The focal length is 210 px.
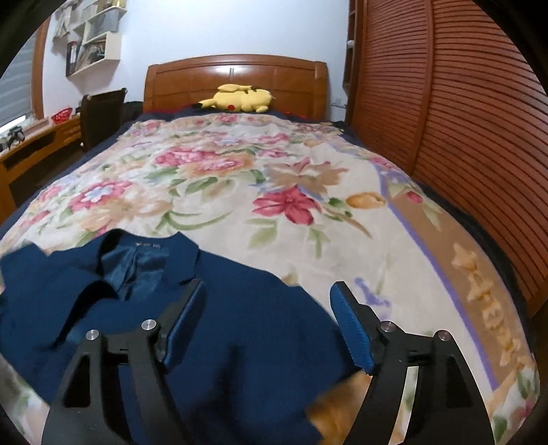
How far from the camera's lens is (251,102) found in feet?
4.024

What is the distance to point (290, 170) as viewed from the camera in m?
0.594

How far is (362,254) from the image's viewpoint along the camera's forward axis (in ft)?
1.077

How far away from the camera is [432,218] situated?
35.3 cm

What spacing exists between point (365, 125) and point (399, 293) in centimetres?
113.2

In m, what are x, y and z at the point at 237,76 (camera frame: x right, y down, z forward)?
(-0.264, -1.107, 1.312)

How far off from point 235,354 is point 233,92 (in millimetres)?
1481

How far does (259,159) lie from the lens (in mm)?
681

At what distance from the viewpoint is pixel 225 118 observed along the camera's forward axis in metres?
1.192

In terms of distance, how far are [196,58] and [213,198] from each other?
1.555m

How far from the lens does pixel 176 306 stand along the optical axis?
8.0cm

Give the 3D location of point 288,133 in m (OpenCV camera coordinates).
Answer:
(0.076, -0.461, 1.030)

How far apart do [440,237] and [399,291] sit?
0.525 feet

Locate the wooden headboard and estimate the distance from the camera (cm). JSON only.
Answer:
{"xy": [235, 78], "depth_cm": 131.5}

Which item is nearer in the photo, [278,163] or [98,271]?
[98,271]

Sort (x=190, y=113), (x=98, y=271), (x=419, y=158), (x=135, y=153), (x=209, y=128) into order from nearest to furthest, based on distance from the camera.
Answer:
(x=98, y=271) → (x=419, y=158) → (x=135, y=153) → (x=209, y=128) → (x=190, y=113)

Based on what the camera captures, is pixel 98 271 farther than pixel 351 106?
No

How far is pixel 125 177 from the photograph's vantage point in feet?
1.750
